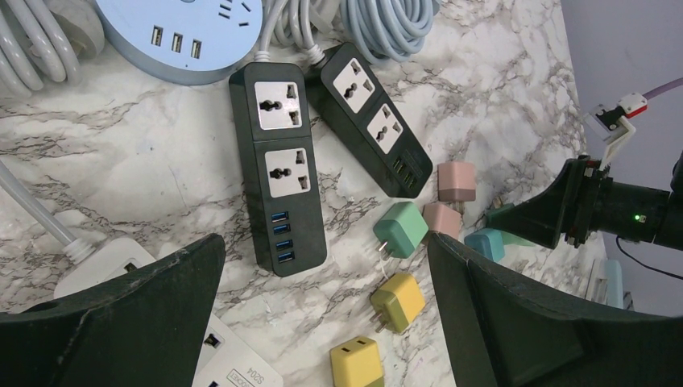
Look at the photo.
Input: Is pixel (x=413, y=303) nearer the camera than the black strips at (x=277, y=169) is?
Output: no
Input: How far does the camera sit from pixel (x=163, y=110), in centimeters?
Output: about 25.0 centimeters
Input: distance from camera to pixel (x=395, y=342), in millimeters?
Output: about 365 millimeters
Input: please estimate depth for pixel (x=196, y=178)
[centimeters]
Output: about 26.0 centimeters
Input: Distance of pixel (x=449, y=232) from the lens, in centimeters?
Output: about 38.5 centimeters
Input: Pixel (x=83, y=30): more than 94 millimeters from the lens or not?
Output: yes
